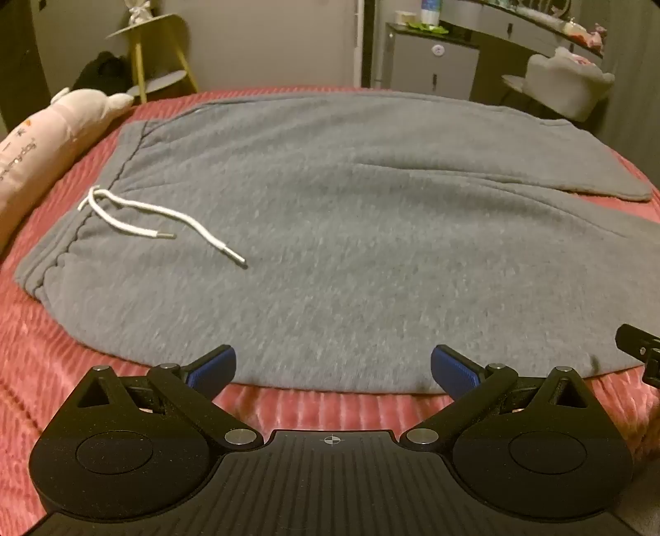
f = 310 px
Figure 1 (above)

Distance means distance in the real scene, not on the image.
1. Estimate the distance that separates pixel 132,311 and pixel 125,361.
~4.1 cm
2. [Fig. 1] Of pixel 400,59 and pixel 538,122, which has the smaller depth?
pixel 538,122
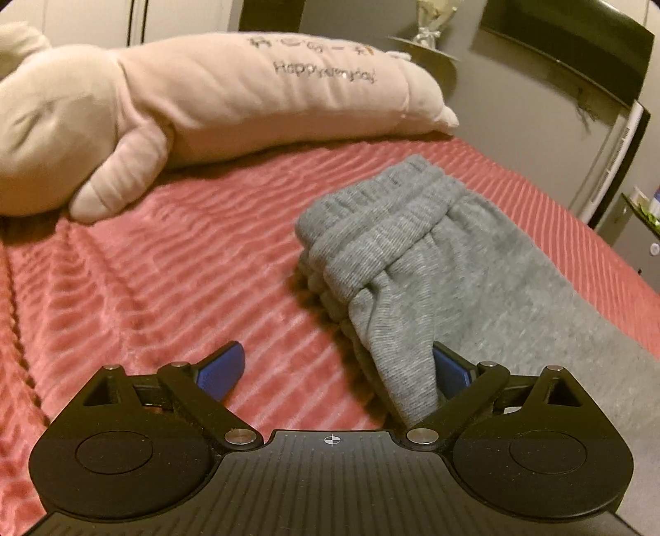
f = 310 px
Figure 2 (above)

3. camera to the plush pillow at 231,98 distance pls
~22.7 cm
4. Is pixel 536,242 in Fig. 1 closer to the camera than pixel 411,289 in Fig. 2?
no
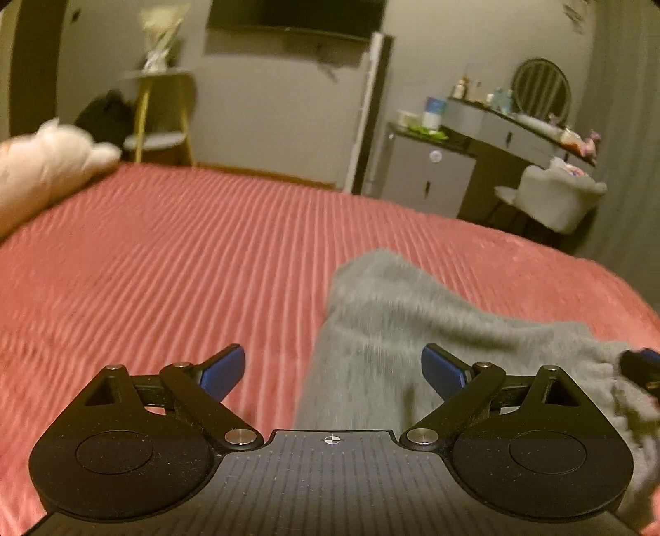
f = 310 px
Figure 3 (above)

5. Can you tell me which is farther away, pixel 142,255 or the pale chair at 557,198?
the pale chair at 557,198
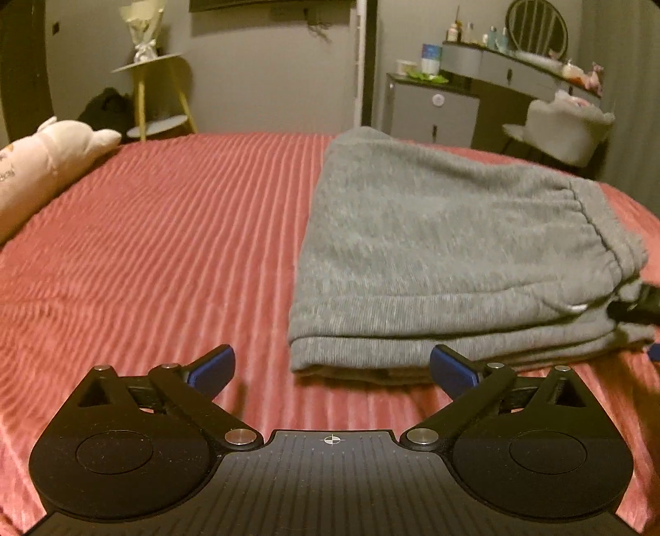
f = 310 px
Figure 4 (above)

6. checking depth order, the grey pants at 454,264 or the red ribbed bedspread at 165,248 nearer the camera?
the grey pants
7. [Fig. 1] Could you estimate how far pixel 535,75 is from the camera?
~93.4 cm
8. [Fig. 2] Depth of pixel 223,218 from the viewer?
~22.6 cm
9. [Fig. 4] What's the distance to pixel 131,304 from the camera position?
~20.3 cm
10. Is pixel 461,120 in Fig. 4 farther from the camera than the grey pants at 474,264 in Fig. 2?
yes
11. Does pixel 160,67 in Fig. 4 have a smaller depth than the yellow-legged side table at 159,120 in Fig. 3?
yes
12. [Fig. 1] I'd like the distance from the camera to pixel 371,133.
~40.4 cm
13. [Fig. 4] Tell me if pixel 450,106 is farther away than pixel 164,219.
yes
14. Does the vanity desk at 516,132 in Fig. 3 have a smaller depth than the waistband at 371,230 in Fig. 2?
no
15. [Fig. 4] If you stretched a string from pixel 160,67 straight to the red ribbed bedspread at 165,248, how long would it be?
~185.5 cm
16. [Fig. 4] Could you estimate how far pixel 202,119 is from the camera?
~164.5 cm
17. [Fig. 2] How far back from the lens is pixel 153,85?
~18.8 cm
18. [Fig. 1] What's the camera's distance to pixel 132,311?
~20.6 cm
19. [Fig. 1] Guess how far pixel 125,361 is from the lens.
~18.5 cm
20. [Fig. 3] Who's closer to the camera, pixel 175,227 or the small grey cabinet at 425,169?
pixel 175,227
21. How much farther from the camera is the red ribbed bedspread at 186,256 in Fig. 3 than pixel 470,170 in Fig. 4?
4.4 cm
